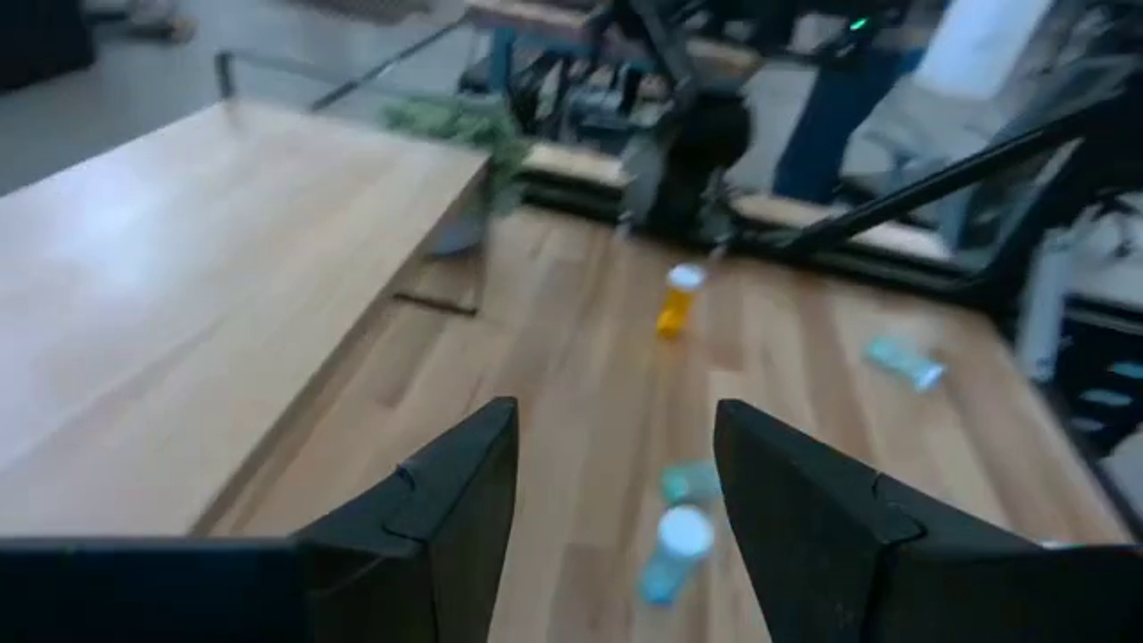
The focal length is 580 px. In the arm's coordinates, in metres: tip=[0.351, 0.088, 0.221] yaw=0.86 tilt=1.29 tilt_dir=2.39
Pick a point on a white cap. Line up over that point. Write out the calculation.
White cap: at (684, 526)
Going straight down, the gripper lands: below the picture
Error right in the picture ≈ 0.072 m
Error up in the picture ≈ 0.104 m
Picture right, in the arm's axes = (cos(yaw), sin(yaw)) = (cos(0.86), sin(0.86)) = (0.652, 0.758)
Picture up, in the arm's axes = (-sin(yaw), cos(yaw)) = (-0.758, 0.652)
Move = error right × picture right + error up × picture up = 0.072 × (0.652, 0.758) + 0.104 × (-0.758, 0.652) = (-0.032, 0.122) m
Target = tip + move = (0.351, 0.088) + (-0.032, 0.122) = (0.319, 0.210) m
Distance to move = √((-0.032)² + 0.122²) = 0.126 m
Lined up before moving (within 0.02 m)? 0.126 ≥ 0.02, so no
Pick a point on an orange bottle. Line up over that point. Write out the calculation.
Orange bottle: at (688, 275)
Going straight down, the gripper lands: below the picture
Error right in the picture ≈ 0.109 m
Error up in the picture ≈ 0.347 m
Picture right, in the arm's axes = (cos(yaw), sin(yaw)) = (cos(0.86), sin(0.86)) = (0.652, 0.758)
Picture up, in the arm's axes = (-sin(yaw), cos(yaw)) = (-0.758, 0.652)
Move = error right × picture right + error up × picture up = 0.109 × (0.652, 0.758) + 0.347 × (-0.758, 0.652) = (-0.192, 0.309) m
Target = tip + move = (0.351, 0.088) + (-0.192, 0.309) = (0.159, 0.397) m
Distance to move = √((-0.192)² + 0.309²) = 0.364 m
Lined up before moving (within 0.02 m)? 0.364 ≥ 0.02, so no
